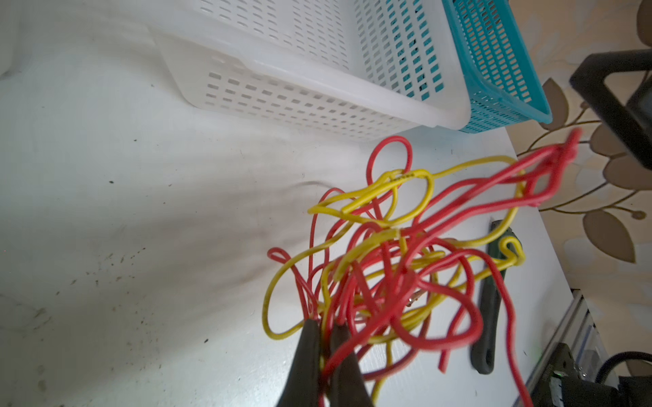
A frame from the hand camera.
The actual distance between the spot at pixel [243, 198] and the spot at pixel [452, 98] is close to 0.203 m.
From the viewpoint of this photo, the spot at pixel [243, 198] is 0.186 m away.
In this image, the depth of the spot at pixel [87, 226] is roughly 0.135 m.
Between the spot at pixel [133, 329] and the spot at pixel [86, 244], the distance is 0.054 m.
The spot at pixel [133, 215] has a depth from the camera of 0.148 m.
